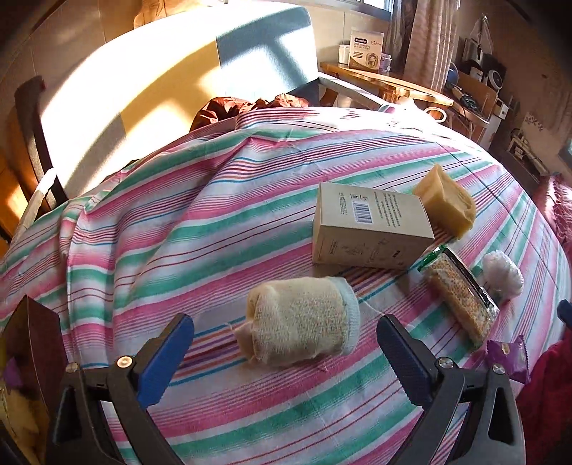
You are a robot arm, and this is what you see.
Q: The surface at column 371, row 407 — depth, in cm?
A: 12.0 centimeters
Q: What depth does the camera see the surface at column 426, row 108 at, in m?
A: 0.652 meters
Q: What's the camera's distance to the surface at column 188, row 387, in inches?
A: 5.0 inches
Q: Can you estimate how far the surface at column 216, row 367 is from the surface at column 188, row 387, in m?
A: 0.028 meters
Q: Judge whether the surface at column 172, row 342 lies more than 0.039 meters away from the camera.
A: Yes
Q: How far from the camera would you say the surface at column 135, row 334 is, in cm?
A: 14.2 centimeters
